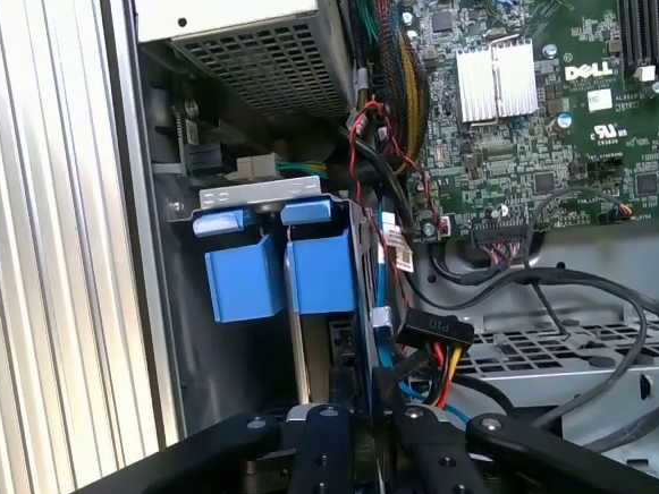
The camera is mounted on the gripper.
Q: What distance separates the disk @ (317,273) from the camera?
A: 15.9 centimeters
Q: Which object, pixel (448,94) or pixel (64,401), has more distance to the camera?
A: pixel (64,401)
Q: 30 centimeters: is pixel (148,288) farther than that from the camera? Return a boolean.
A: false
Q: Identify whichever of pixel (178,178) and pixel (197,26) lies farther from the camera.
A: pixel (178,178)
